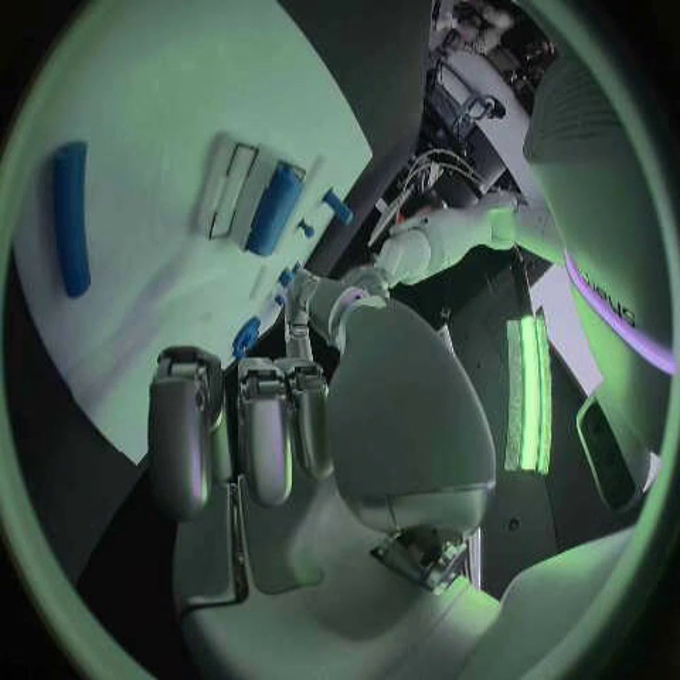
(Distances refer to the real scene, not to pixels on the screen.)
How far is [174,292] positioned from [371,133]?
11.38 inches

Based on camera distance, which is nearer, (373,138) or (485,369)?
(373,138)

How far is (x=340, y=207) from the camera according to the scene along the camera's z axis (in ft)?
0.75

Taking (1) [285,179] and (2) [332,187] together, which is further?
(2) [332,187]

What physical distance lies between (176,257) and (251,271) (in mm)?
115

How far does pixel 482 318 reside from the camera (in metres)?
2.40

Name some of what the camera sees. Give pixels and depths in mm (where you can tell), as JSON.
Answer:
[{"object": "board", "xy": [140, 128]}, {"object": "cylinder", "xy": [275, 208], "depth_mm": 127}]

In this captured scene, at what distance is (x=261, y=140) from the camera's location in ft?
0.32

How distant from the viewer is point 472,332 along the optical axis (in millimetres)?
2474

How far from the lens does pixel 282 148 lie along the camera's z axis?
118 mm

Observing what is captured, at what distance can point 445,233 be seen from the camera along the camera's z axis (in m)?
0.38

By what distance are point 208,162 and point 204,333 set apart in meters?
0.17

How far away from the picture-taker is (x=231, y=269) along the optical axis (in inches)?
6.83

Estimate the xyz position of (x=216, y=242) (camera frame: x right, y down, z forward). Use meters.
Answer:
(-0.095, -0.062, 0.129)

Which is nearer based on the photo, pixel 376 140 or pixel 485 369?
pixel 376 140

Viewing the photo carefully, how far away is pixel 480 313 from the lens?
8.057 feet

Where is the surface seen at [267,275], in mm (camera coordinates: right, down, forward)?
(-97, -74, 259)

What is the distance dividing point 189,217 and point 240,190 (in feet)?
0.12
